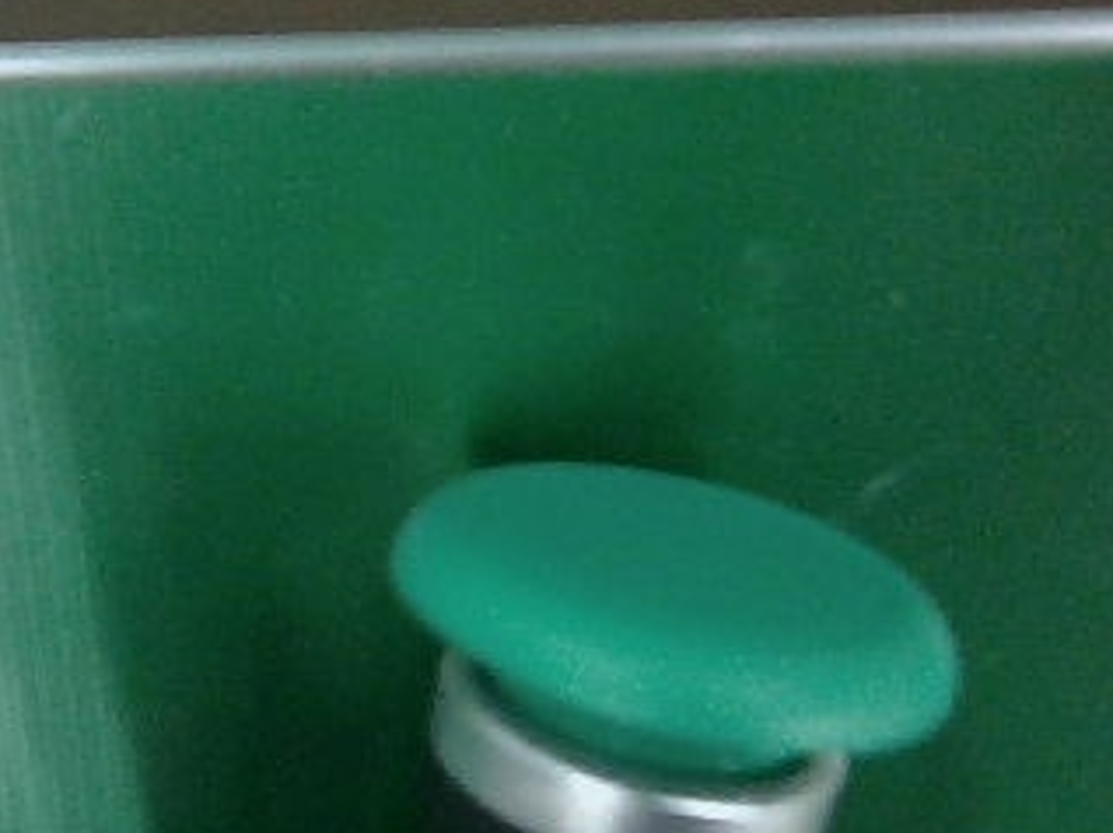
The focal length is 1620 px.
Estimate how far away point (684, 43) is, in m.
0.12
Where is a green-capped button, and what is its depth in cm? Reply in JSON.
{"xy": [677, 624], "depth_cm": 11.1}
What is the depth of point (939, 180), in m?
0.12
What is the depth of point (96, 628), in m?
0.13
